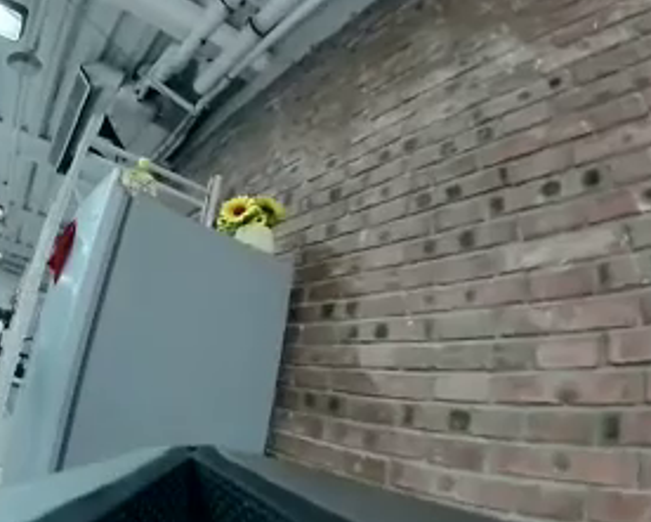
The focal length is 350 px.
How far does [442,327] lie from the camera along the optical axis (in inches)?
30.25

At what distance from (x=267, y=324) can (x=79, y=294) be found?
0.478m

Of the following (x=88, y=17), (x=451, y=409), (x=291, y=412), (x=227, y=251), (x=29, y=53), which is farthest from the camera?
(x=88, y=17)

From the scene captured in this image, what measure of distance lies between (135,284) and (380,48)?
113.4cm

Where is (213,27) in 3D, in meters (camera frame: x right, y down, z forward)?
(-0.408, -1.005, 1.322)

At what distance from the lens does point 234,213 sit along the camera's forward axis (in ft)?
3.188

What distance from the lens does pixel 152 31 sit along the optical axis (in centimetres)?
170.2

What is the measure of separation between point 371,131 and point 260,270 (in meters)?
0.557

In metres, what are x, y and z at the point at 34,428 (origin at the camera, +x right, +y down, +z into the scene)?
(-0.550, 0.347, 0.504)

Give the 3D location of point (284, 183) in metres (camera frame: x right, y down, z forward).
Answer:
(-0.144, -0.289, 1.323)

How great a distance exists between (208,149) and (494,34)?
1.538 meters

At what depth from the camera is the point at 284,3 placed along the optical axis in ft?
4.108

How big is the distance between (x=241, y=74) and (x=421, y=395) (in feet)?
5.990

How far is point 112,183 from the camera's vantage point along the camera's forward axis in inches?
24.76

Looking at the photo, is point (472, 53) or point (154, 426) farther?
point (472, 53)

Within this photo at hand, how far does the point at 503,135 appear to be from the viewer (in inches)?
32.11

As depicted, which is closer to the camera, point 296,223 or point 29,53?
point 296,223

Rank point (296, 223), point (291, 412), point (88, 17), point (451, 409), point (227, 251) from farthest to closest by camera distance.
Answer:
point (88, 17), point (296, 223), point (291, 412), point (227, 251), point (451, 409)

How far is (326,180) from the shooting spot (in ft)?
3.833

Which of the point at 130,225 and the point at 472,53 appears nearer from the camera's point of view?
the point at 130,225

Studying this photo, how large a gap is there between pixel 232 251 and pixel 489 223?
0.576 m

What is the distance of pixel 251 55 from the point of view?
1473 millimetres

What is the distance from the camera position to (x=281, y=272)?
97.4 cm
